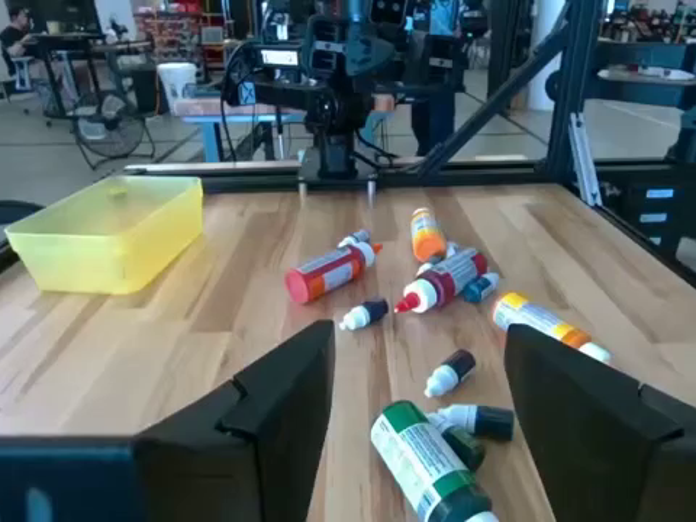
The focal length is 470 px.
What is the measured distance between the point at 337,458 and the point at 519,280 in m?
0.281

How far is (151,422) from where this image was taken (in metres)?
0.328

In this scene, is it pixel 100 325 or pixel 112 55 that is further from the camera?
pixel 112 55

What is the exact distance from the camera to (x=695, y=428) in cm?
5.8

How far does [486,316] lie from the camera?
16.58 inches

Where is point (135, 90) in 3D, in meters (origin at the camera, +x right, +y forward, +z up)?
(-2.232, 5.146, 1.800)

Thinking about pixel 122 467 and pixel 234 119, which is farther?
pixel 234 119

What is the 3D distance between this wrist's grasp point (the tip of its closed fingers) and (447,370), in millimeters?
239

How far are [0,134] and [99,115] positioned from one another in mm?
1293

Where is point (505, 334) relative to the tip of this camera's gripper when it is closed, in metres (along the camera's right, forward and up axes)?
(0.117, 0.288, -0.043)

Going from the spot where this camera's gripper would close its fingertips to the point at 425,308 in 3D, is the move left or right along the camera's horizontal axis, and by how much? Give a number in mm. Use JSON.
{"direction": "right", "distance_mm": 51}

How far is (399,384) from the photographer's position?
1.137ft

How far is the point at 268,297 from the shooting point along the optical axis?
47.1cm

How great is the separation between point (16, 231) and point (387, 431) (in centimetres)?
43.7

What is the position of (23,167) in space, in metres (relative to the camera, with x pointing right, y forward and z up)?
(-2.566, 3.929, 0.743)

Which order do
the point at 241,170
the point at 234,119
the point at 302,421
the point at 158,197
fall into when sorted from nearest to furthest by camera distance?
1. the point at 302,421
2. the point at 158,197
3. the point at 241,170
4. the point at 234,119

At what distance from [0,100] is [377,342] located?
666.9 centimetres

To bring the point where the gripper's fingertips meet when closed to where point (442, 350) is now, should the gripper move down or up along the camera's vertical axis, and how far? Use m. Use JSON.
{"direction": "down", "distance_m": 0.053}

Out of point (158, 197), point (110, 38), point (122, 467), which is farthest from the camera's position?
point (110, 38)

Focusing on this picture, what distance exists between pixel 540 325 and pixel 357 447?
0.167 metres

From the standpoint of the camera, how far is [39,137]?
192.18 inches

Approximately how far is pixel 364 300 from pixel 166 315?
0.612 feet

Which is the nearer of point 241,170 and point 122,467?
point 122,467

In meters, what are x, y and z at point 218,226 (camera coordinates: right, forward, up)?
(-0.171, 0.641, 0.045)

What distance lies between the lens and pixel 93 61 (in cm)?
494.9

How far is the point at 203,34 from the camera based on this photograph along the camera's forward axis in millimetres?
4826

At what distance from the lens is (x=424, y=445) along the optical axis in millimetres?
252
